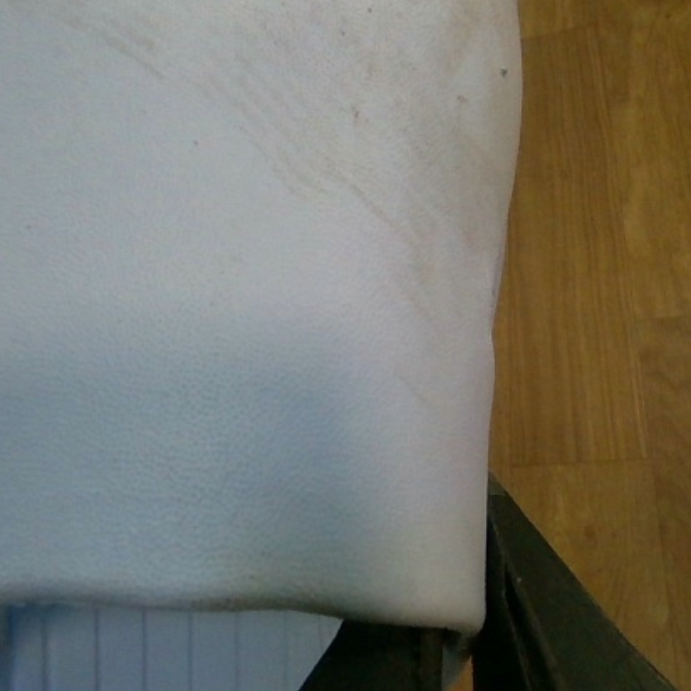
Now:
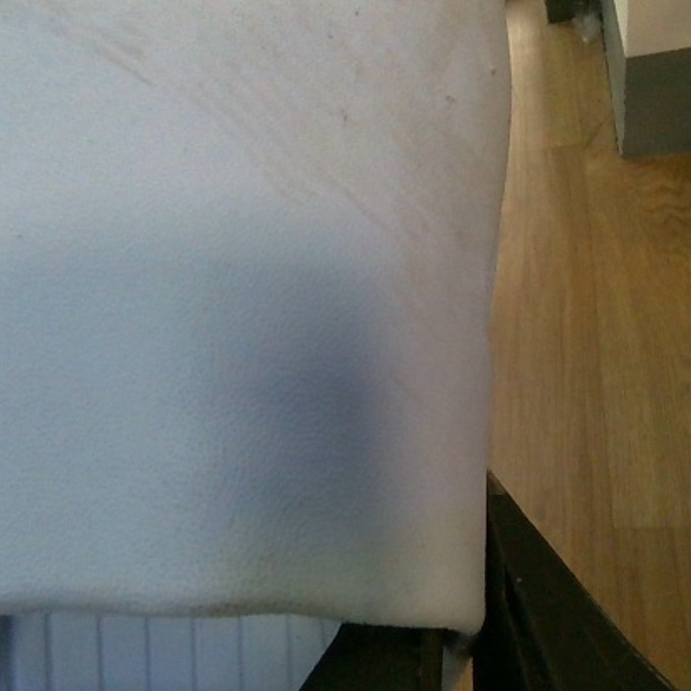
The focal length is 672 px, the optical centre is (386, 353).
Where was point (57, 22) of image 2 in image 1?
moved
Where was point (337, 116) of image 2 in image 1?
moved
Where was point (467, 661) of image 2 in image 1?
on the gripper
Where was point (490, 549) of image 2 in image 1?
on the gripper
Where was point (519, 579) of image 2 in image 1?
on the gripper
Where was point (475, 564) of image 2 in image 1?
on the gripper
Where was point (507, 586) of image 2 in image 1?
on the gripper
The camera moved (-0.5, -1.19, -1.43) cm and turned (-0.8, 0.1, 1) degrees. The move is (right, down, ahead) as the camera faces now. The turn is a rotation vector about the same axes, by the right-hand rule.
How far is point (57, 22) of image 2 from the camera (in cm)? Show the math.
Match in image 1: it moved, so can't triangulate
Estimated depth ≈ 7.5 cm
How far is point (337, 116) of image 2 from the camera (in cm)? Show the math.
Match in image 1: it moved, so can't triangulate
Estimated depth ≈ 7.3 cm
